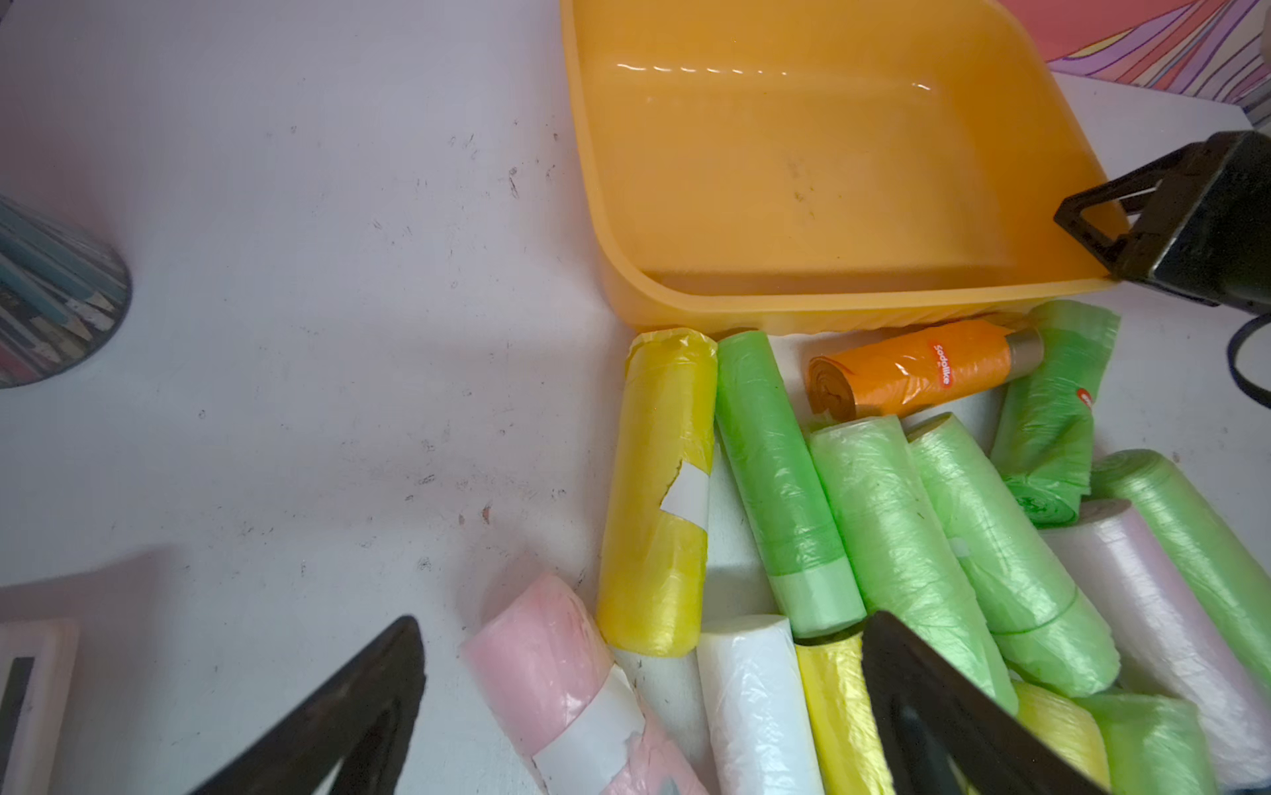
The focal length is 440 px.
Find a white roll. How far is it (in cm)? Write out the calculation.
Position in the image: (748, 664)
Edge pixels: (708, 721), (804, 701)
Span in pixels = √((804 − 708)² + (721 − 701)²) = 98 px
Real span ≈ 4.3 cm
Distance = focal length × real span / span in pixels = 440 × 4.3 / 98 = 19.3 cm
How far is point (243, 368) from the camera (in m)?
0.229
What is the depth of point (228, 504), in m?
0.209
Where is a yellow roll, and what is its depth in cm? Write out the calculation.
Position in the image: (655, 525)
Edge pixels: (611, 486), (706, 495)
Span in pixels = √((706 − 611)² + (495 − 486)²) = 95 px
Real span ≈ 4.6 cm
Distance = focal length × real span / span in pixels = 440 × 4.6 / 95 = 21.3 cm
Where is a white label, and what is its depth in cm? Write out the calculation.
Position in the image: (580, 760)
Edge pixels: (573, 721), (624, 766)
Span in pixels = √((624 − 573)² + (766 − 721)²) = 68 px
Real span ≈ 2.5 cm
Distance = focal length × real span / span in pixels = 440 × 2.5 / 68 = 16.2 cm
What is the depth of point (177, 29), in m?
0.286
